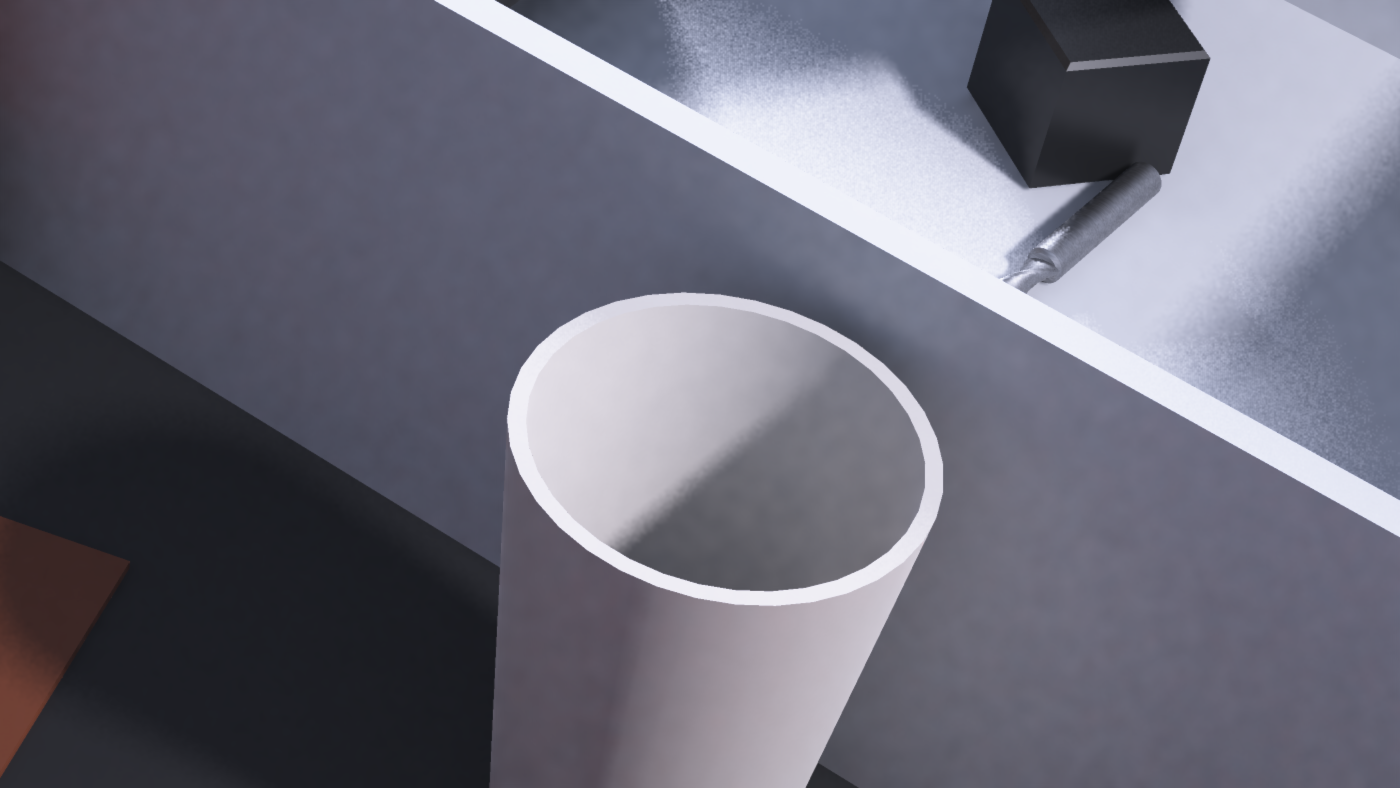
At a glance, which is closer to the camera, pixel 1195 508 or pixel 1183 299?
pixel 1195 508

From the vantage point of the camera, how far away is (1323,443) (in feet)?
2.383

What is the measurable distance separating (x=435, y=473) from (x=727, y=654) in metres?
0.142

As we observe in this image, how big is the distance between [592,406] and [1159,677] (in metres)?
0.108

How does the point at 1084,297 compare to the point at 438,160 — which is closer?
the point at 438,160

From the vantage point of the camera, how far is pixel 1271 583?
55.3 centimetres

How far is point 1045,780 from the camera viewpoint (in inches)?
23.88

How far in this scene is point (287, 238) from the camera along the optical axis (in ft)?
2.116

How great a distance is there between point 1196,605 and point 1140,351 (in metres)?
0.179

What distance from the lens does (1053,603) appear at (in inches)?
22.94

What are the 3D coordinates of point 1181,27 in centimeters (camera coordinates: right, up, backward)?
(10.9, 8.3, -76.5)

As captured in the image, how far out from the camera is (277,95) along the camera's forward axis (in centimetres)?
62.5

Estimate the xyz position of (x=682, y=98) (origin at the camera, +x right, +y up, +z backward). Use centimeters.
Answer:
(-0.4, 6.8, -77.4)

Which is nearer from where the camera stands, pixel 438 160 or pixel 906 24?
pixel 438 160

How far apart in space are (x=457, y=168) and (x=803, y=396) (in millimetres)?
81

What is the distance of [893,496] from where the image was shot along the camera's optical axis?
1.844ft

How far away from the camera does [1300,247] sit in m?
0.774
